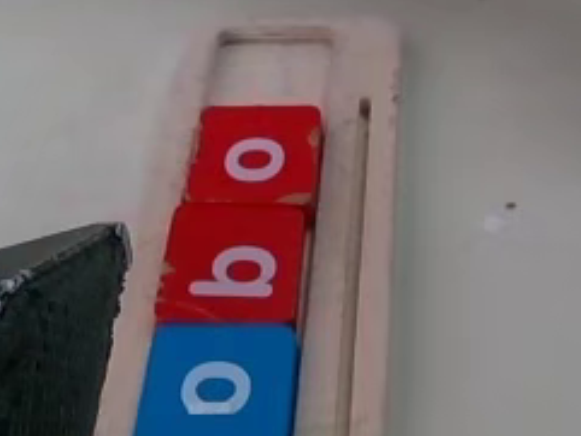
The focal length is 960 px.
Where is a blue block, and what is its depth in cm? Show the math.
Pixel: (220, 381)
Opposite edges: (144, 389), (295, 396)
Size in pixels = √((295 - 144)² + (396 - 389)²) = 151 px
Real size ≈ 3.1 cm
Depth = focal length × real size / size in pixels = 960 × 3.1 / 151 = 19.7 cm
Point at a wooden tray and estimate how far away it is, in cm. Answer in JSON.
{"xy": [338, 68], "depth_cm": 25.3}
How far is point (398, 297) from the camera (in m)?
0.21
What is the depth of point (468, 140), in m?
0.24
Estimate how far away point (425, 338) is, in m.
0.21
